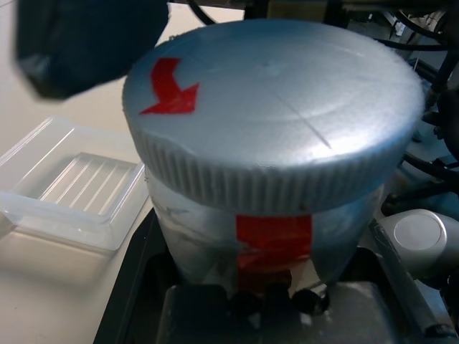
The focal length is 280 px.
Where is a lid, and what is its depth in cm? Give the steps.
Pixel: (263, 116)
Endpoints: (126, 117), (418, 117)
Span in the image = 418 - 126 = 292 px
Actual span: about 5.5 cm
Distance = focal length * actual span / span in the image = 280 * 5.5 / 292 = 5.3 cm
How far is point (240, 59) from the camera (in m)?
0.065
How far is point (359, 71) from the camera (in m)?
0.061
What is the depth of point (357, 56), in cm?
6.4
